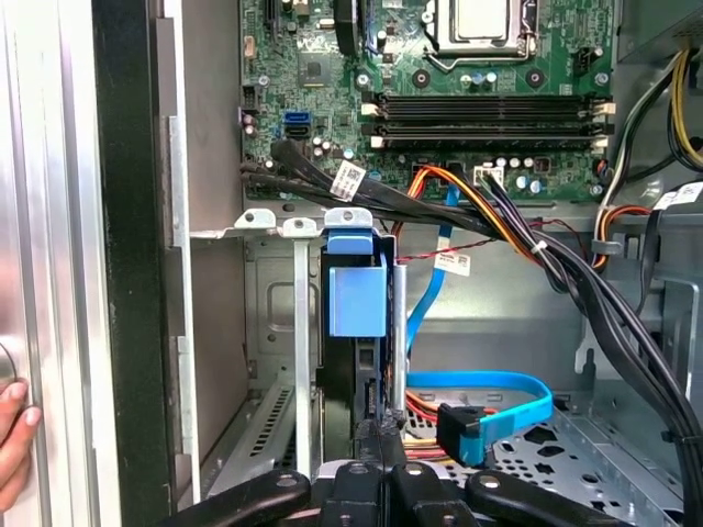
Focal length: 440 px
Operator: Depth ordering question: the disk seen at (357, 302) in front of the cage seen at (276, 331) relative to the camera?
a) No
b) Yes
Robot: b) Yes
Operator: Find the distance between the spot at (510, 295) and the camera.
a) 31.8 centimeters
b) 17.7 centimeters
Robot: a) 31.8 centimeters
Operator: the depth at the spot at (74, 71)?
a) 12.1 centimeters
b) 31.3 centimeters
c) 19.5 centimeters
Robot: b) 31.3 centimeters
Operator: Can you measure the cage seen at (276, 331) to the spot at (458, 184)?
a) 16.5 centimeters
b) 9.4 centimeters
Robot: a) 16.5 centimeters
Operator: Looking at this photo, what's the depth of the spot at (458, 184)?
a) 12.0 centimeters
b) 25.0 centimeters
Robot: b) 25.0 centimeters
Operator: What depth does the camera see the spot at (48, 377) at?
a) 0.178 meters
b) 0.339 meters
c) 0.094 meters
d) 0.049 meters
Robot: b) 0.339 meters
